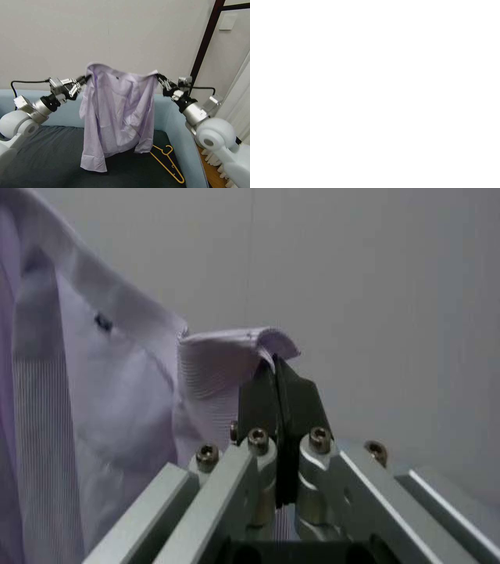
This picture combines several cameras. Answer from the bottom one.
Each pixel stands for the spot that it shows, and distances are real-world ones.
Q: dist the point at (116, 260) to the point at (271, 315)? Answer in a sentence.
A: The point at (271, 315) lies at a distance from the point at (116, 260) of about 0.564 m.
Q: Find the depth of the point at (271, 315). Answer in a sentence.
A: From the viewpoint of this photo, the point at (271, 315) is 0.646 m away.
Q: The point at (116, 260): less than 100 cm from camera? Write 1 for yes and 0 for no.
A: 1
